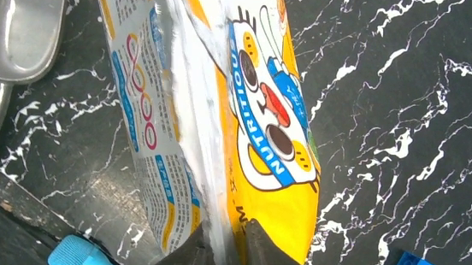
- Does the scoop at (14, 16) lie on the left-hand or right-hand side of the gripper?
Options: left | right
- left
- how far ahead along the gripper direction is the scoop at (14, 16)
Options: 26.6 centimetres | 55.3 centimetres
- 26.6 centimetres
